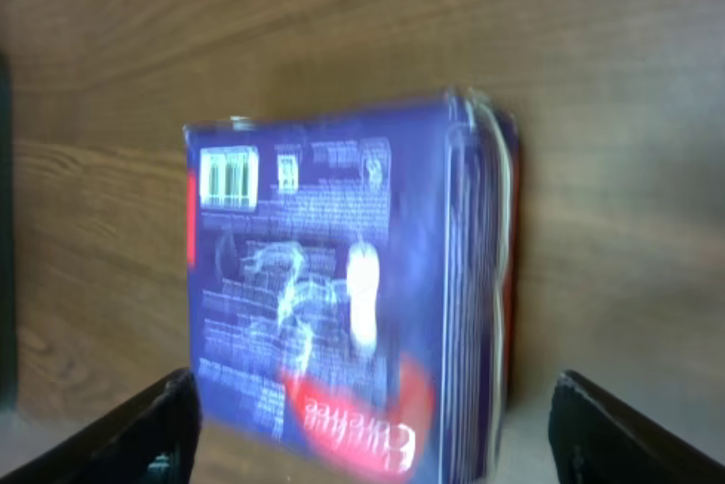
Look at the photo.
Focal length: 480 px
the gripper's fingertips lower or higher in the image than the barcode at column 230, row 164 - lower
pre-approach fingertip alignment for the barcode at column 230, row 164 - left by 5 cm / up by 2 cm
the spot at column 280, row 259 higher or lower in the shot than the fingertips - higher
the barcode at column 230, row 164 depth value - 18 cm
